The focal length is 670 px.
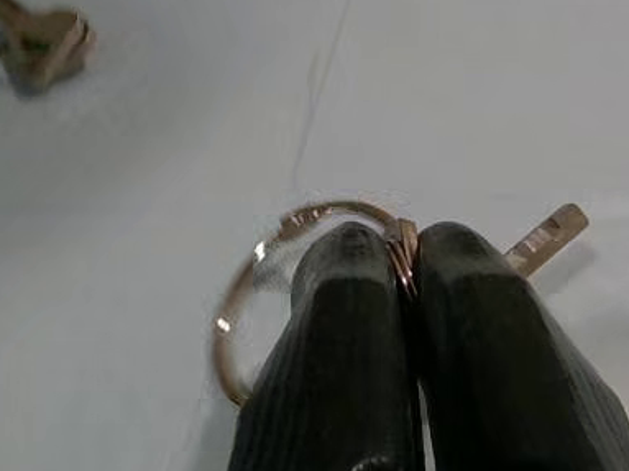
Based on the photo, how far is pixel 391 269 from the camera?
0.303 ft

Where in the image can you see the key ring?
[263, 297]

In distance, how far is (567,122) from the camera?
0.516 ft

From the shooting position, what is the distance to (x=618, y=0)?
0.201 m

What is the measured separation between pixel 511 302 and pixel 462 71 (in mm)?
115

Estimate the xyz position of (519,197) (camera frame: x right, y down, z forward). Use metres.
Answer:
(0.043, -0.008, 0.137)

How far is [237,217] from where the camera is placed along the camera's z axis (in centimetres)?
13.8

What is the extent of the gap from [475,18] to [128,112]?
0.104 metres

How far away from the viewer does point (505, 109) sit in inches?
6.36

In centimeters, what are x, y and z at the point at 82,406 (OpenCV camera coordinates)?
(-3.8, 2.8, 11.3)

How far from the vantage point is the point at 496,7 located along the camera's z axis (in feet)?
0.651

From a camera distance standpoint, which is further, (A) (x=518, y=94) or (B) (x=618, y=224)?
(A) (x=518, y=94)

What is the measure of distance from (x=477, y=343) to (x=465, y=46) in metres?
0.134

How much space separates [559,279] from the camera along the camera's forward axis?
12.2cm

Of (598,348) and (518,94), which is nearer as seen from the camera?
(598,348)

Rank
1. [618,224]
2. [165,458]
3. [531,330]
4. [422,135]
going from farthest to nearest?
[422,135] > [618,224] > [165,458] > [531,330]

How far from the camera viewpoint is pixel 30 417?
0.112 meters
